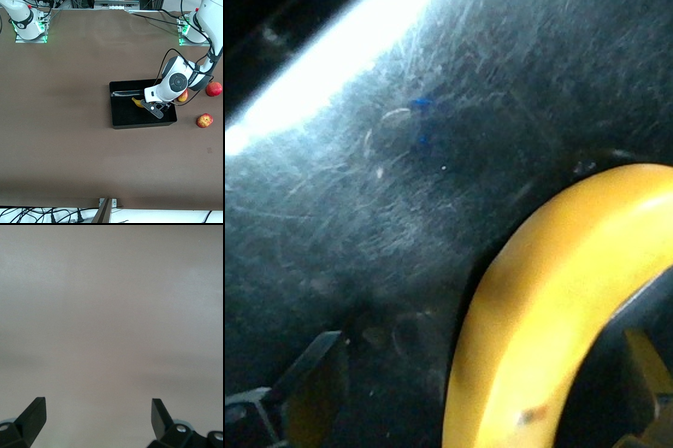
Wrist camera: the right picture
wrist cam up-down from the gripper axis to the banana seen at 592,273 - Up by 3.2 cm.
lateral correction for the banana seen at 592,273 - Right.
distance from camera to the banana seen at 592,273 - 13.9 cm.
